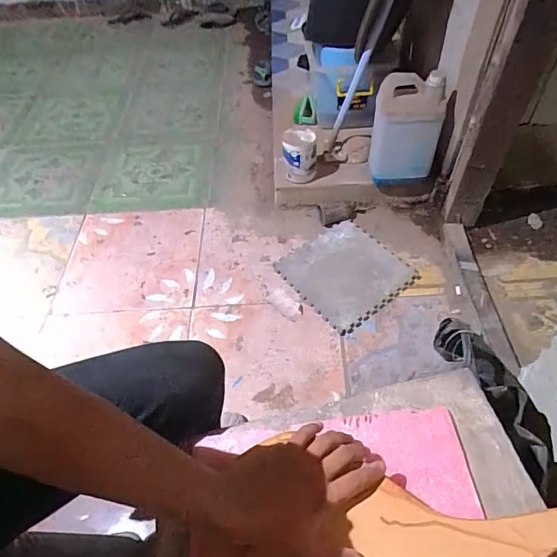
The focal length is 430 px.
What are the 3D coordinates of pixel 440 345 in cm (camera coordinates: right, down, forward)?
(28.7, 11.8, 74.3)

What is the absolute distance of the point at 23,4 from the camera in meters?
2.242

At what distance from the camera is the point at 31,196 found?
4.814 ft

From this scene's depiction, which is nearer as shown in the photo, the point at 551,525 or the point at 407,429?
the point at 551,525

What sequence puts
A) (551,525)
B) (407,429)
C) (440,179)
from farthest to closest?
(440,179), (407,429), (551,525)

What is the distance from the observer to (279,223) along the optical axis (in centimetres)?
137.2

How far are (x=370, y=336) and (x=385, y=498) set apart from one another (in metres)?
0.654

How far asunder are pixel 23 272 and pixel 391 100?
115.6 centimetres

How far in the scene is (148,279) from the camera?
4.084 feet

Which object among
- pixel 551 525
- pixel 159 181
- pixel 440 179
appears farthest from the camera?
pixel 159 181

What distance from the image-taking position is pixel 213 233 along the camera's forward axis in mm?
1350

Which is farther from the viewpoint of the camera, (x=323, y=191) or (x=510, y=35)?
(x=323, y=191)

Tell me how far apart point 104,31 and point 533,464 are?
2373 mm

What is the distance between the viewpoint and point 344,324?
3.647ft

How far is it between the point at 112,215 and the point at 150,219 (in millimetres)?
117

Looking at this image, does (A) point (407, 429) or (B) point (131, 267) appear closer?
(A) point (407, 429)

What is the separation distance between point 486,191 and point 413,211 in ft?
0.733

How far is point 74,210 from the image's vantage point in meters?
1.427

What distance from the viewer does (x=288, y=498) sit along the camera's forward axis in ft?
1.447

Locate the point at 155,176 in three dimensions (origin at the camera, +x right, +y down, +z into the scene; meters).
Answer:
(-0.434, -0.361, 1.527)

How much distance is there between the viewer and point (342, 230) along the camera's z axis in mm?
1303

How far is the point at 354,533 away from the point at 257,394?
0.588 metres

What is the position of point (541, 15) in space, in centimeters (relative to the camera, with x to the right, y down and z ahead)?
(52.2, -52.3, 82.2)
